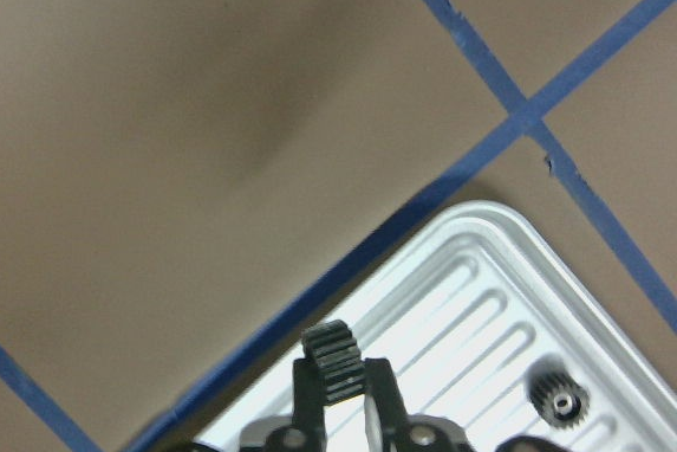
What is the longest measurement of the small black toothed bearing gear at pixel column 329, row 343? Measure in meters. It measures roughly 0.024 m.
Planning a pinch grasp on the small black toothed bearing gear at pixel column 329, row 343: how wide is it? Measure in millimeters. The small black toothed bearing gear at pixel column 329, row 343: about 13 mm.
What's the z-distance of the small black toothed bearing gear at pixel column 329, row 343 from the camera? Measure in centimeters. Depth: 15.5 cm.
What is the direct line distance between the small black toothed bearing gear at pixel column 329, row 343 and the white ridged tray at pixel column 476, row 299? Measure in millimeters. I'd say 109 mm.
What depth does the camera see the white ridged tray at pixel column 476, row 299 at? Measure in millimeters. Roughly 240 mm from the viewpoint.
